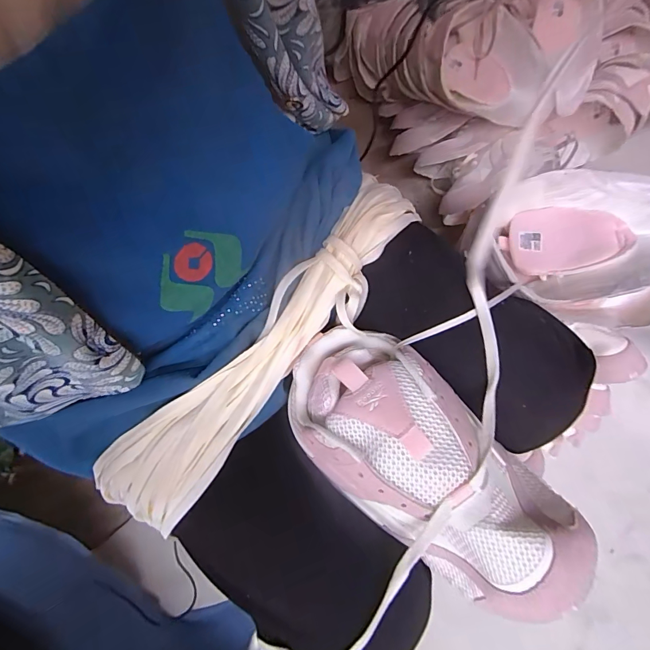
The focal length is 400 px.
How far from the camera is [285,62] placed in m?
0.253

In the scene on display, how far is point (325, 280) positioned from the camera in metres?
0.320

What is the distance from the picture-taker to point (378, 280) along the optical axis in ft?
1.101

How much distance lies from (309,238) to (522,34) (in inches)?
23.47

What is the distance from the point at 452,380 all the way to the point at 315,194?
0.188 m

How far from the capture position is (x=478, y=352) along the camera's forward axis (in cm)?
30.0

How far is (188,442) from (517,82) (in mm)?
743

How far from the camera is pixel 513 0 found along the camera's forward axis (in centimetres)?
65.3

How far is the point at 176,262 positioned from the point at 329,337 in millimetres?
131

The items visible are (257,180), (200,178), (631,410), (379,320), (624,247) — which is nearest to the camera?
(200,178)

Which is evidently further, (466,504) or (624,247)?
(624,247)

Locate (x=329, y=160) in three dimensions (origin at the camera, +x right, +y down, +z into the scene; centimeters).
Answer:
(0.4, -14.1, 33.9)

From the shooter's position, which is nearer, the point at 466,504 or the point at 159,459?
the point at 466,504

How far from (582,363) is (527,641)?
0.583 meters

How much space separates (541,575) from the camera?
23.2 centimetres

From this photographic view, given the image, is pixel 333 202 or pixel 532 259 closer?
pixel 333 202

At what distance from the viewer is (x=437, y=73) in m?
0.650

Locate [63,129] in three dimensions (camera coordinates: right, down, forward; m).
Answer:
(-0.121, -0.090, 0.183)

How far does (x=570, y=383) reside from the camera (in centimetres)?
30.6

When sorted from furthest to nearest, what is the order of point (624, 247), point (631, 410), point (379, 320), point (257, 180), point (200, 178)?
point (631, 410)
point (624, 247)
point (379, 320)
point (257, 180)
point (200, 178)

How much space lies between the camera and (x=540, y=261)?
456 millimetres

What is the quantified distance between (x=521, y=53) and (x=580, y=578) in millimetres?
739

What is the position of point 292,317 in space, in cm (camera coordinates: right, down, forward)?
(-2.6, -0.6, 31.7)
